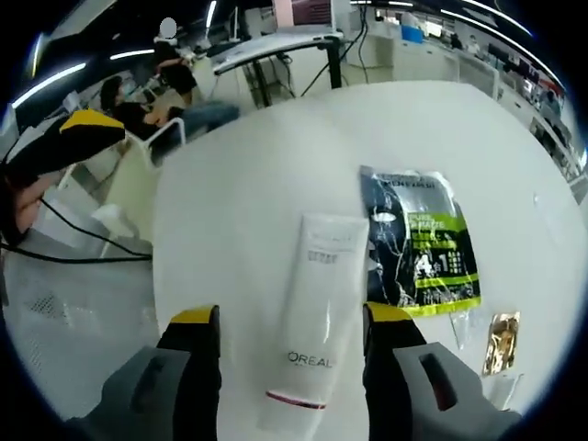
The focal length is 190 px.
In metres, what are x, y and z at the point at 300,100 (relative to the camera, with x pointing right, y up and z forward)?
(0.021, 0.244, 0.339)

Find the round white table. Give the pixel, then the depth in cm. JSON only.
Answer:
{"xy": [239, 185], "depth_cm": 23.1}

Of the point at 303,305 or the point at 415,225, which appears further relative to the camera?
the point at 415,225

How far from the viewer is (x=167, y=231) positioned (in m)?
0.215

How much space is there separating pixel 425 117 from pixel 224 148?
0.366 meters

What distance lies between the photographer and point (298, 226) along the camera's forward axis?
0.608ft

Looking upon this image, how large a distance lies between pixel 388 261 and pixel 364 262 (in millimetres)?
22

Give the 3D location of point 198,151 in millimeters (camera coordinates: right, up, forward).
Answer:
(-163, 125, 303)

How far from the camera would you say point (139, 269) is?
7.48 inches

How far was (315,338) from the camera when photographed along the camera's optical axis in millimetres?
110

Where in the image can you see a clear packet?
(465, 327)

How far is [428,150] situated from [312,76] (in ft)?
4.981

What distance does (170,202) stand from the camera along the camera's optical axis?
0.799 ft

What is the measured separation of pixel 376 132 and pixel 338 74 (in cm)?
37.6

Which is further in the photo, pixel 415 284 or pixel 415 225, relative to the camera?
pixel 415 225

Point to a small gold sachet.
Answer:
(502, 340)

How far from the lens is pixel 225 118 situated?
47.14 inches

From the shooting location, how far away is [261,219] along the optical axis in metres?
0.197

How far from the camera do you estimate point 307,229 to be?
0.178 meters

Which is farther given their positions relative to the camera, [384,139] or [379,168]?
[384,139]
